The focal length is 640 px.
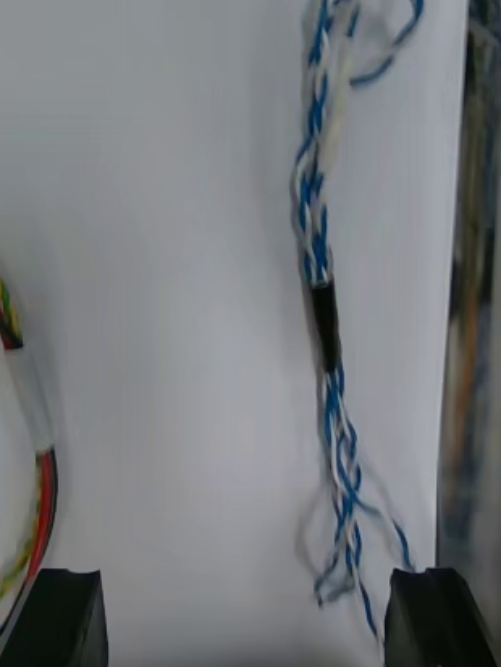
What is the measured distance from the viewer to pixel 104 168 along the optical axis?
117 millimetres

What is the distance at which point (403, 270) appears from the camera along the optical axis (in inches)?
5.20

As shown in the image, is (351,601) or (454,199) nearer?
(454,199)

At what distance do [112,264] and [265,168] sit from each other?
35 millimetres

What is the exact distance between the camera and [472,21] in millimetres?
112

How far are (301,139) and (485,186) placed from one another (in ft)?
0.12

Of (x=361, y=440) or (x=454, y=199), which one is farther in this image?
(x=361, y=440)

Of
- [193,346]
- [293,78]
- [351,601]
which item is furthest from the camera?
[351,601]

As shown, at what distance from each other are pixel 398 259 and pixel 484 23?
0.154 ft

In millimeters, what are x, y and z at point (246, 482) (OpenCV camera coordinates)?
(-1, 34, 149)

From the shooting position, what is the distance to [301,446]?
0.15m

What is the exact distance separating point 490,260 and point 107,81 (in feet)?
0.26

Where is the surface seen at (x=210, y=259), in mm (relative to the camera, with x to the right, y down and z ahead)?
(-8, -15, 126)

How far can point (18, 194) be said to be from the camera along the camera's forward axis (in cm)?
11.7

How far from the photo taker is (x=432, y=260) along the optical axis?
0.13 m

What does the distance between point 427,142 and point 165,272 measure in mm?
57

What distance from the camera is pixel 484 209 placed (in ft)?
0.40

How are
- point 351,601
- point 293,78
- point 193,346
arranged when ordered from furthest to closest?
point 351,601
point 193,346
point 293,78

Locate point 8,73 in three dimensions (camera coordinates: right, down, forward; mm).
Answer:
(-42, -46, 108)

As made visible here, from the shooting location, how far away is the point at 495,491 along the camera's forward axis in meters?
0.14

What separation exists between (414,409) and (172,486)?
5.7 centimetres

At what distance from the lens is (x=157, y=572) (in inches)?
6.19
